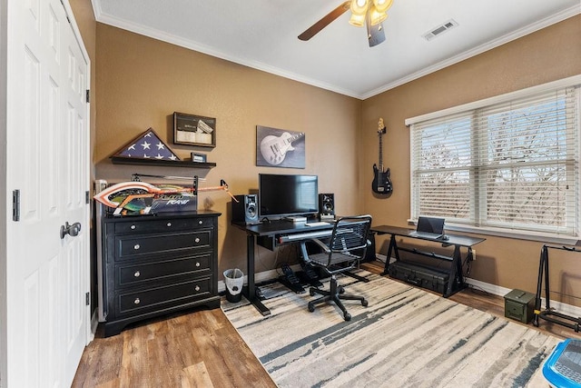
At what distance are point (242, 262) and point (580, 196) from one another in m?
3.36

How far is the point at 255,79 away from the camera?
3109mm

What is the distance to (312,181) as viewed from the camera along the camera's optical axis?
3.31 meters

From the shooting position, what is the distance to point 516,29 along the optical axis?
8.09ft

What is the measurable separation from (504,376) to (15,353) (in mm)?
2405

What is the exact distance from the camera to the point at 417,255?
3438mm

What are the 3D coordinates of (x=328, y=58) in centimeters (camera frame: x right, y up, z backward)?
(45, 163, -300)

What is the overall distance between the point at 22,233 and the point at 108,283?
4.44 feet

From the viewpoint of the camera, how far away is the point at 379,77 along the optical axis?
354cm

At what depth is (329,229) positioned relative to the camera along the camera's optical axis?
2748 mm

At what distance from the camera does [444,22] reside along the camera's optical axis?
235cm

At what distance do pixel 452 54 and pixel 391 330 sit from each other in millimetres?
3079

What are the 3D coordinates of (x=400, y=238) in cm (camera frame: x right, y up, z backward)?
(161, -65, -364)

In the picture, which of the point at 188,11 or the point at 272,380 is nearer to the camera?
the point at 272,380

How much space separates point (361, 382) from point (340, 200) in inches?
105

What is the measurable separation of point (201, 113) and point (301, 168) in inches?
58.1

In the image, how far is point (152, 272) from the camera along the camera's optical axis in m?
2.08

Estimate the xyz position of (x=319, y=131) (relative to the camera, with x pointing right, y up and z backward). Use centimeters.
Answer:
(43, 93, -371)

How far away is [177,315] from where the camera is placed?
2.26 metres

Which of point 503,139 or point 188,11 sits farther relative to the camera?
point 503,139

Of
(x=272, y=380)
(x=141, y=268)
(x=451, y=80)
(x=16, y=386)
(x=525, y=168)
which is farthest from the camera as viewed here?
(x=451, y=80)

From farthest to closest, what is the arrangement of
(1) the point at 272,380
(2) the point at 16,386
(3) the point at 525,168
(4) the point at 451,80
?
(4) the point at 451,80, (3) the point at 525,168, (1) the point at 272,380, (2) the point at 16,386
